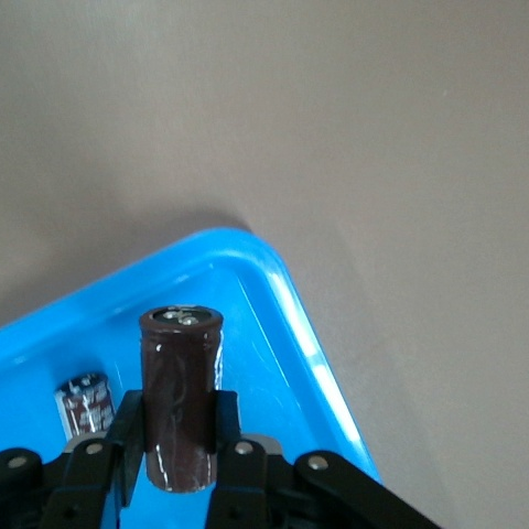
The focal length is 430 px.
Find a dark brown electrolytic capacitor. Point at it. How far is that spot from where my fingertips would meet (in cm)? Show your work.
Where the fingertips would meet: at (179, 430), depth ≈ 16.4 cm
Dark brown electrolytic capacitor: at (182, 335), depth ≈ 13.8 cm
Ahead = object depth - fingertip depth = 13.8 - 16.4 = -2.6 cm
Right of the fingertips ≈ 0.3 cm
Down from the fingertips ≈ -4.1 cm
Total distance = √(ahead² + right² + down²) = √((-2.6)² + 0.3² + (-4.1)²) = 4.9 cm
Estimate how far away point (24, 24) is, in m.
0.216
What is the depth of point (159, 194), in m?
0.236
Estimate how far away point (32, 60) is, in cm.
22.0
